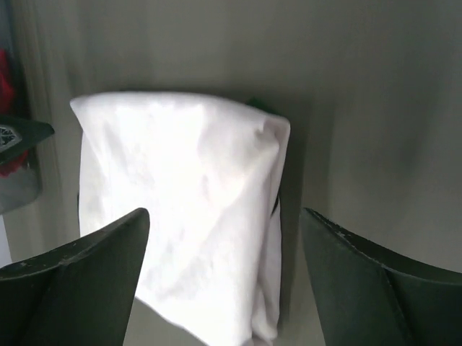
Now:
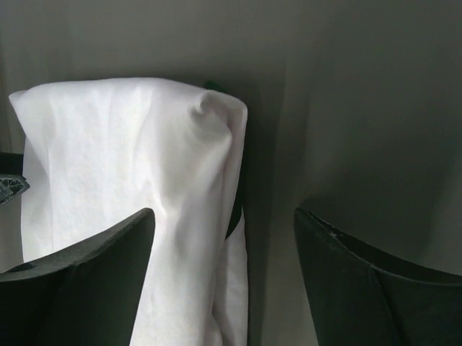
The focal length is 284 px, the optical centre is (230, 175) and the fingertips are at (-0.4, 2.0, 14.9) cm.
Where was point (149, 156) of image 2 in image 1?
[207, 160]
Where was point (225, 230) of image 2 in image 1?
[269, 217]
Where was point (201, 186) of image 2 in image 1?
[254, 183]
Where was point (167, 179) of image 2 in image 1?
[225, 176]
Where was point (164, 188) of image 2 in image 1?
[222, 183]
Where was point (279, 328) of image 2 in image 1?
[305, 288]
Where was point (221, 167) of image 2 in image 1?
[270, 170]
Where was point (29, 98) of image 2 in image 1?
[90, 104]
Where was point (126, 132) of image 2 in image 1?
[187, 139]
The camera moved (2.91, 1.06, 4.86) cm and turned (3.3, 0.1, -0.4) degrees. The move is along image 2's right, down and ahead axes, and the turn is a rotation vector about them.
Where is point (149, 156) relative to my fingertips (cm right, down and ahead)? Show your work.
Match in image 1: (207, 160)
Lens distortion: small
With the camera's turn undone = (207, 160) rotated by (-3.3, -0.1, 0.4) degrees = (207, 176)
Disparity in x = 207 - 149 = 58 px
Pixels from centre = 207 - 230 = -23 px
Depth = (focal length · move right - pixels from centre · move ahead) / disparity = (284 · 2.91 - (-23) · 4.86) / 58 = (826.44 - (-111.78)) / 58 = 938.22 / 58 = 16.2 cm
Right of the camera = (x - centre x) · depth / focal length = (149 - 230) · 16.2 / 284 = -4.6 cm
Down from the camera = (y - centre y) · depth / focal length = (156 - 175) · 16.2 / 284 = -1.1 cm
From the fingertips = (right, down, depth) - fingertips = (-4.6, -1.1, 16.2) - (-0.4, 2.0, 14.9) = (-4.2, -3.1, 1.3) cm
Would closing now pinch that exact spot? no
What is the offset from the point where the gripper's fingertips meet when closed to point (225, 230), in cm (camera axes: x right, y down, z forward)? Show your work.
Match in image 1: (269, 217)
Lens distortion: small
With the camera's turn undone = (269, 217) rotated by (-3.3, -0.1, 0.4) degrees = (269, 234)
Disparity in x = 269 - 225 = 44 px
Pixels from centre = 269 - 230 = 39 px
Depth = (focal length · move right - pixels from centre · move ahead) / disparity = (284 · 2.91 - 39 · 4.86) / 44 = (826.44 - 189.54) / 44 = 636.9 / 44 = 14.5 cm
Right of the camera = (x - centre x) · depth / focal length = (225 - 230) · 14.5 / 284 = -0.3 cm
Down from the camera = (y - centre y) · depth / focal length = (230 - 175) · 14.5 / 284 = 2.8 cm
From the fingertips = (right, down, depth) - fingertips = (-0.3, 2.8, 14.5) - (-0.4, 2.0, 14.9) = (0.1, 0.8, -0.4) cm
Would closing now pinch that exact spot? yes
